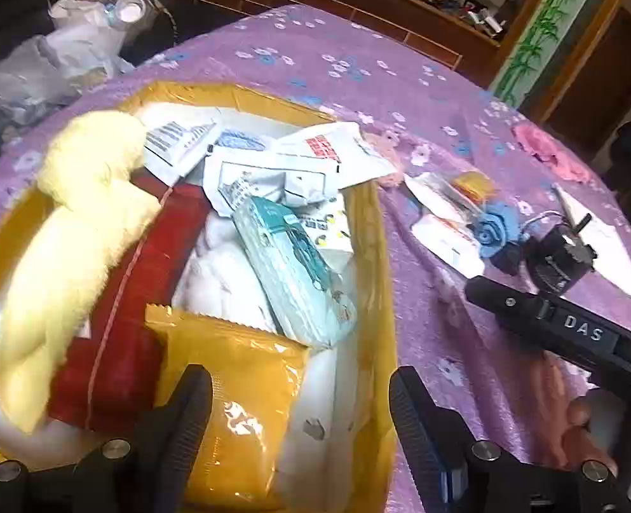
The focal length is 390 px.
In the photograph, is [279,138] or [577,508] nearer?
[577,508]

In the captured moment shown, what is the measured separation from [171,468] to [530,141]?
2.565 feet

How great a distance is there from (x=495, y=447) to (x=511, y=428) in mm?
187

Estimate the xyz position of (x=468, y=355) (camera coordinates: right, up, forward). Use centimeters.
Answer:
(10.8, -6.9, 25.4)

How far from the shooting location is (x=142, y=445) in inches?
2.90

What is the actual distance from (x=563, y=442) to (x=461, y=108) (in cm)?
56.7

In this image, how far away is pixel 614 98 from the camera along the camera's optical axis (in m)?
3.200

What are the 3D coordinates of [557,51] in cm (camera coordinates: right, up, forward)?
(93.5, 79.1, 113.7)

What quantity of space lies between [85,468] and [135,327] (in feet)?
0.313

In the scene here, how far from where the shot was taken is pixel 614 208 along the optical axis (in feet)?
2.261

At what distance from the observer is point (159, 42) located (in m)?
0.995

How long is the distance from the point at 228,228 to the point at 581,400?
0.772 feet

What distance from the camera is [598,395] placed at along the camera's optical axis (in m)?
0.177

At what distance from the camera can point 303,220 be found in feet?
0.784

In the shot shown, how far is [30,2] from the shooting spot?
2.321 ft

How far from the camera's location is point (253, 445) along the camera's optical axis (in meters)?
0.130

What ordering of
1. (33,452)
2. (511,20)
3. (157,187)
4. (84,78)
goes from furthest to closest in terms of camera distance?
(511,20)
(84,78)
(157,187)
(33,452)

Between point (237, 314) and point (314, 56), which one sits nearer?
point (237, 314)

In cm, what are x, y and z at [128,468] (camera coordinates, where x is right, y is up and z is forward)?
(-3.9, -4.4, 6.6)

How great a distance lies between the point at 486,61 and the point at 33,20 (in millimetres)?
1448

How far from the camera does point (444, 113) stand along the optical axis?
1.834 feet

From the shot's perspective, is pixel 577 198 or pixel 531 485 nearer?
pixel 531 485

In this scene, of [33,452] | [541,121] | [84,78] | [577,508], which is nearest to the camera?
[577,508]
